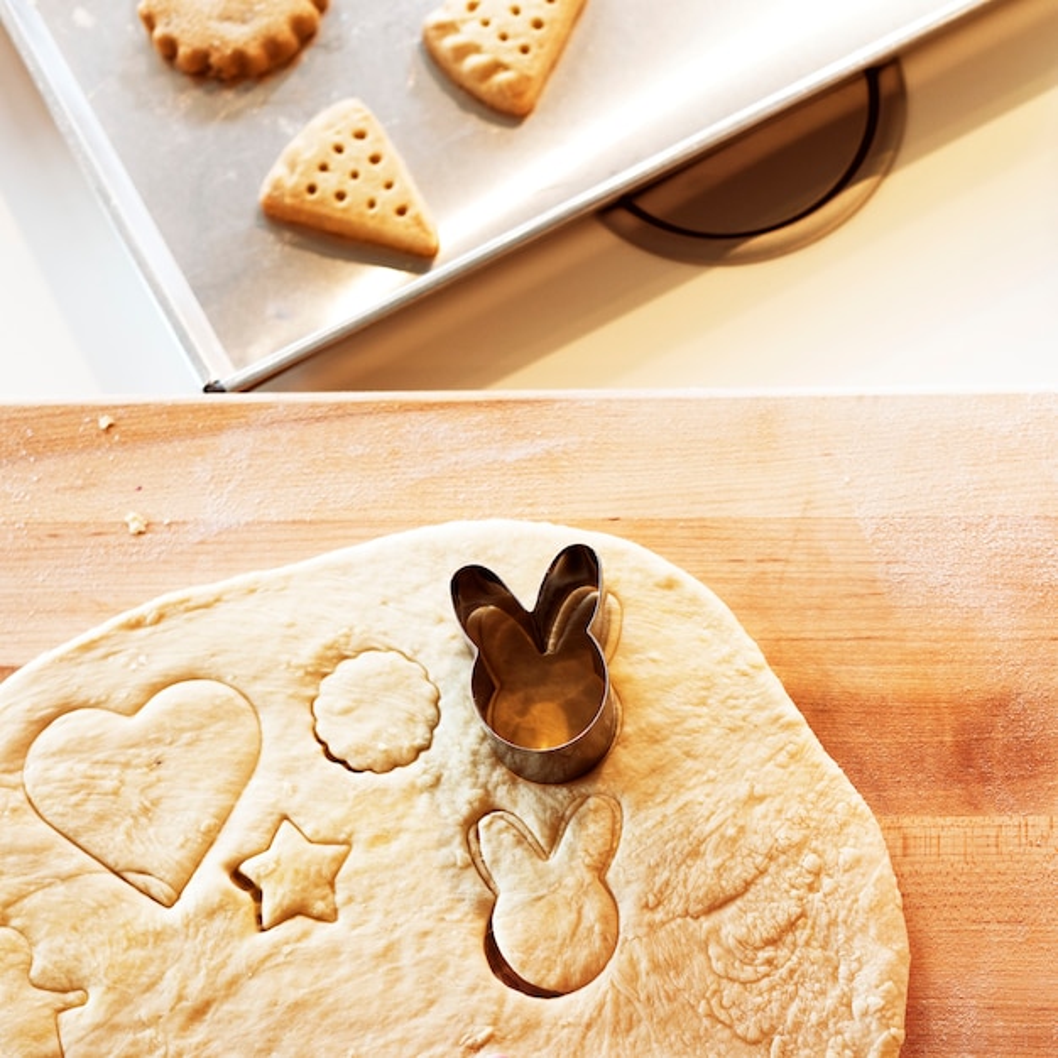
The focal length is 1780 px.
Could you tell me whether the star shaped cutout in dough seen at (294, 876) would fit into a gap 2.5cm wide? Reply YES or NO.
NO.

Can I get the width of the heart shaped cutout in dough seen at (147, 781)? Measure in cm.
8.8cm.

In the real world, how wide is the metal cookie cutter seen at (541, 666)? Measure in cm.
5.3cm.

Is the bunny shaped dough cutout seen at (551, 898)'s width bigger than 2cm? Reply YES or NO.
YES.

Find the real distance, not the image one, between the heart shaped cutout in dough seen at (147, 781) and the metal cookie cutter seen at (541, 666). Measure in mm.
158mm.

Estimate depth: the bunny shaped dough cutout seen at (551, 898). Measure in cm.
66.8cm.

